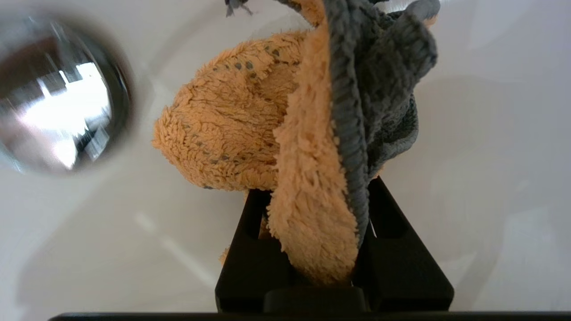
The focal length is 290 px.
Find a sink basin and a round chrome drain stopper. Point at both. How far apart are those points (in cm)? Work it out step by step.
Sink basin: pixel (490, 155), depth ~ 13.5 cm
Round chrome drain stopper: pixel (57, 98), depth ~ 13.9 cm
Offset in the image plane ~ 20.8 cm
Depth offset = 13.9 - 13.5 = 0.4 cm
Distance = sqrt(offset in the image plane**2 + depth offset**2) = sqrt(20.8**2 + 0.4**2) = 20.8 cm
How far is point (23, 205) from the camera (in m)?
0.154
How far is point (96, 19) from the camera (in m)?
0.132
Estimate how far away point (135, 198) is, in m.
0.153
